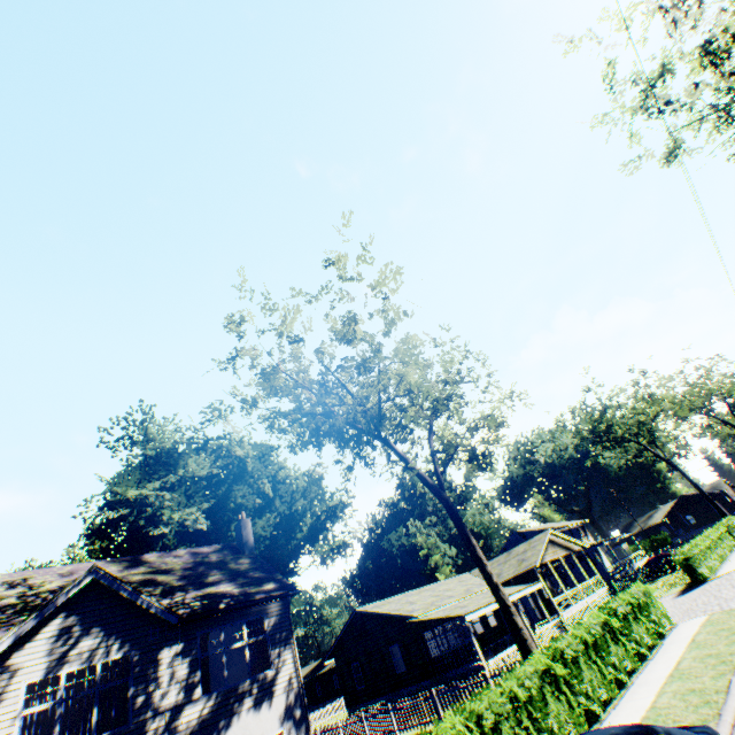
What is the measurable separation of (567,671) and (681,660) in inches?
160

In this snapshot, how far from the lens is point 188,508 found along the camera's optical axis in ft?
138

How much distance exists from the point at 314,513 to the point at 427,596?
29468mm

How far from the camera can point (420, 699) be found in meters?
18.1

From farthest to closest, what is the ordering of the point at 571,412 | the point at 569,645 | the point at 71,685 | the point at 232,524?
the point at 571,412 > the point at 232,524 > the point at 71,685 > the point at 569,645

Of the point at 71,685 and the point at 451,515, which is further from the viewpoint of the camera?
the point at 451,515

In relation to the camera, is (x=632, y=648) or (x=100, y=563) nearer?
(x=632, y=648)

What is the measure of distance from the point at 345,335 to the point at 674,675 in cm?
1648

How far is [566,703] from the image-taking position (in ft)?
32.7

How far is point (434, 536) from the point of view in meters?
62.6

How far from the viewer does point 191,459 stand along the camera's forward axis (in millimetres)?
42781

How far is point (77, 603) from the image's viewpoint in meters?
12.9

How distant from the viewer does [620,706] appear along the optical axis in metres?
10.0

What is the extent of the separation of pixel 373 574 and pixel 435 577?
1439cm

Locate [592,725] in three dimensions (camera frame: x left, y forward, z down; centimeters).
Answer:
(-610, 998, 972)

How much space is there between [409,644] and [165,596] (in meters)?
18.0

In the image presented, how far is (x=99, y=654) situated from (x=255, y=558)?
848 centimetres

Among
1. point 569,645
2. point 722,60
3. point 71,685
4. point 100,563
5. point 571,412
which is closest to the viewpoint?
point 569,645

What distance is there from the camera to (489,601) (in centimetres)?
2477

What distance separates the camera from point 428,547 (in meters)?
56.8

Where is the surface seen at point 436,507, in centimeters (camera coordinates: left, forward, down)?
(-1399, 7400, 2810)

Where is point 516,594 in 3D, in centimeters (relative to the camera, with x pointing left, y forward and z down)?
(-1062, 2623, 1619)

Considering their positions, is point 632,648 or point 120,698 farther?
point 632,648
